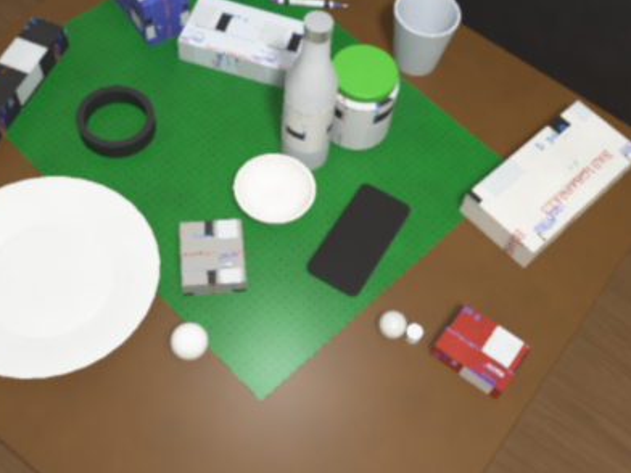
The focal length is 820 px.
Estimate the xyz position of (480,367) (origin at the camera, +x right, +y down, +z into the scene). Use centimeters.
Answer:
(18.1, 14.4, 89.8)

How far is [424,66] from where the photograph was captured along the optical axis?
111.0cm

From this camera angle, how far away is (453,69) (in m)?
1.140

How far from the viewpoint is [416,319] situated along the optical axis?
3.117 ft

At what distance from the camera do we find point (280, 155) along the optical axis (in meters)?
1.008

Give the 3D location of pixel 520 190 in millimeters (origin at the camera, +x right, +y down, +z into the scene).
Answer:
(250, -56, 998)

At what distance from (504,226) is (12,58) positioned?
64.0 cm

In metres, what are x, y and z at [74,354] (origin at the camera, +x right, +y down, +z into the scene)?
(-0.255, 0.125, 0.881)

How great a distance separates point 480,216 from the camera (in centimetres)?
99.7

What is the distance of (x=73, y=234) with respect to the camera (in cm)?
96.4

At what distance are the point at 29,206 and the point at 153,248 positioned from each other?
0.158m

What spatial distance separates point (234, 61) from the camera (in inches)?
42.58

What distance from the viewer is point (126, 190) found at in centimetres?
100.3

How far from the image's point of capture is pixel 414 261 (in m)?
0.986
